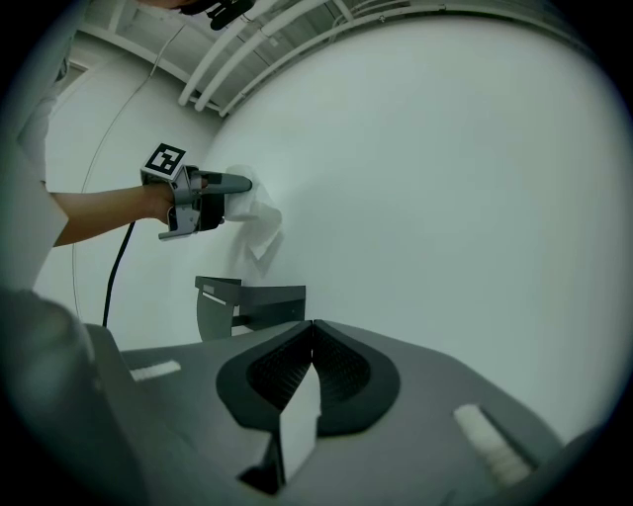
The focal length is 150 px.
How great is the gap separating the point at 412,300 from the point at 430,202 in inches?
5.19

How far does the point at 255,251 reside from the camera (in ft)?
1.07

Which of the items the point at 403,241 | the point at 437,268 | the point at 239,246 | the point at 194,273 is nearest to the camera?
the point at 437,268

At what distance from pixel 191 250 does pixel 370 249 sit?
0.83 m

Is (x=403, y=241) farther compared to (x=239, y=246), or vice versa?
(x=239, y=246)

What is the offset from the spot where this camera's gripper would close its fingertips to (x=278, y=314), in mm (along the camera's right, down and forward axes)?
(-64, 69, 158)

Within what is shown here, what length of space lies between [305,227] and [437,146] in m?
0.26

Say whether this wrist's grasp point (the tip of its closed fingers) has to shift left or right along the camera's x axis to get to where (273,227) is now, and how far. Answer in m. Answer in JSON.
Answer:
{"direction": "left", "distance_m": 0.083}

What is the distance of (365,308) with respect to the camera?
0.629 ft

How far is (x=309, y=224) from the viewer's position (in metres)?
0.27

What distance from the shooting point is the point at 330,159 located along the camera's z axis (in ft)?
0.88

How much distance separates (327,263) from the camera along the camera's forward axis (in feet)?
0.77

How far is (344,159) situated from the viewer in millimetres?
251

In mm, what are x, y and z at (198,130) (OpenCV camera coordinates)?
(-1211, -1225, 1047)

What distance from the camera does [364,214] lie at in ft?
0.71

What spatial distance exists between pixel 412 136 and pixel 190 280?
0.91 meters

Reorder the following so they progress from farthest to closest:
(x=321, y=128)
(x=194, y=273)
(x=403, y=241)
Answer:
(x=194, y=273) > (x=321, y=128) > (x=403, y=241)

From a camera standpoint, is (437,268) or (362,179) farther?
(362,179)

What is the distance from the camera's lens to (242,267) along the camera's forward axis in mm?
352

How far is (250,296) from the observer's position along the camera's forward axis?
0.17 metres

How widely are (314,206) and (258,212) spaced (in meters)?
0.11

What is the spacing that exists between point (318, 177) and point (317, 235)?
0.395 feet

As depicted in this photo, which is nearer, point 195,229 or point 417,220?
point 417,220

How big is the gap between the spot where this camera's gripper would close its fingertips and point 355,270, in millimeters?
123

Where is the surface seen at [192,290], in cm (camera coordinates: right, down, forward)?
(-55.3, 18.0, 54.6)

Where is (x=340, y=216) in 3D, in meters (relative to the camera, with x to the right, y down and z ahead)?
(0.039, -0.054, 0.237)

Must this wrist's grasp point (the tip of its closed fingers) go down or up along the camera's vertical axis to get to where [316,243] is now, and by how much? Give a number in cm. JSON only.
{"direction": "up", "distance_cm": 6.4}
